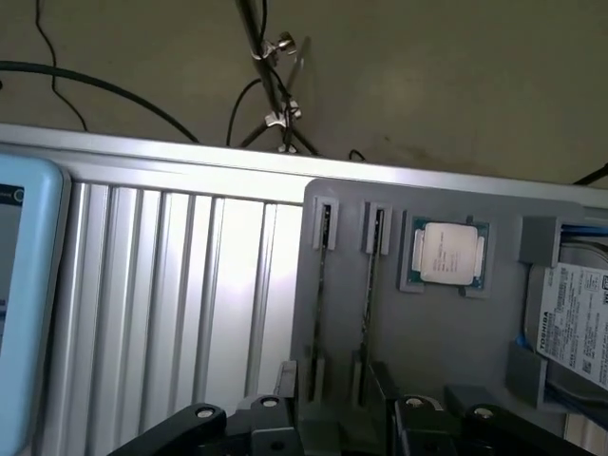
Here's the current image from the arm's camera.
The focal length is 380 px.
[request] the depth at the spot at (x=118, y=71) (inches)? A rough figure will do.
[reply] ~45 in
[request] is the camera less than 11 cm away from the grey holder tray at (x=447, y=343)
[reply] no
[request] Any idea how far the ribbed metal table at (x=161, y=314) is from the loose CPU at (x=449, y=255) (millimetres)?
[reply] ~218 mm
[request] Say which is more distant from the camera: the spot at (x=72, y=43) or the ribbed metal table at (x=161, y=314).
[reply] the spot at (x=72, y=43)
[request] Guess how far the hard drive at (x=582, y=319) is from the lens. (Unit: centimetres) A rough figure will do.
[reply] ~21 cm
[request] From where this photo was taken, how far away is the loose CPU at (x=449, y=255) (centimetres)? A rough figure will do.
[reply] ~26 cm
